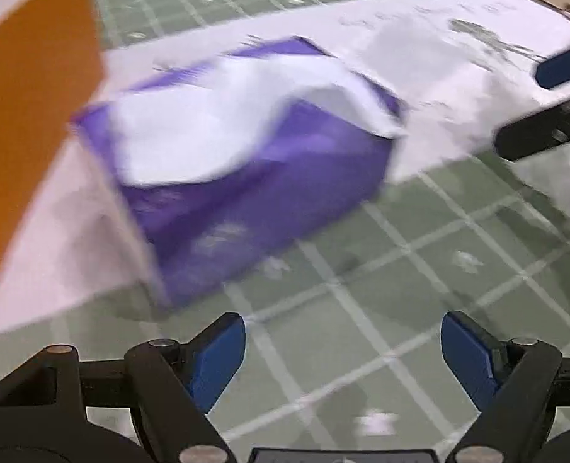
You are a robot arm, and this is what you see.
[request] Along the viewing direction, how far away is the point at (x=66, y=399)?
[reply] 8cm
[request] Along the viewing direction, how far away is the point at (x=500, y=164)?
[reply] 30cm
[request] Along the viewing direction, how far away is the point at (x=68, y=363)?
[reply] 9cm
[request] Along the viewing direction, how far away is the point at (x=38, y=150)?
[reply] 29cm
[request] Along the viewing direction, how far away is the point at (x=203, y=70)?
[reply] 21cm
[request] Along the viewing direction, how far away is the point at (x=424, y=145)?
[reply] 32cm
